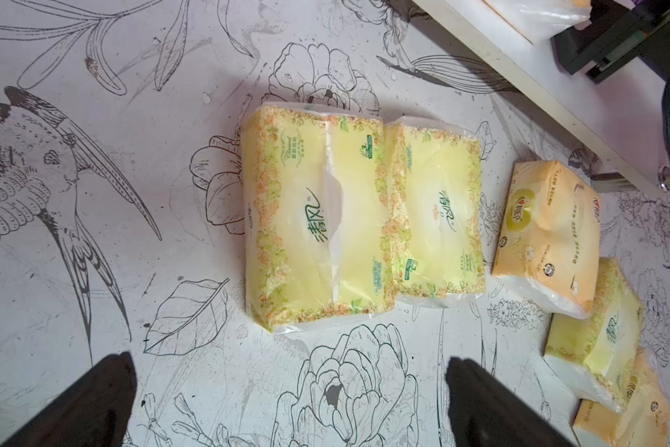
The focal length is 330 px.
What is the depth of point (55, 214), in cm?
17.9
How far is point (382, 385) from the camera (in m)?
0.263
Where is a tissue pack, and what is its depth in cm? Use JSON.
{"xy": [549, 237], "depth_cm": 31.4}
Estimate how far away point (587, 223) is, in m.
0.332
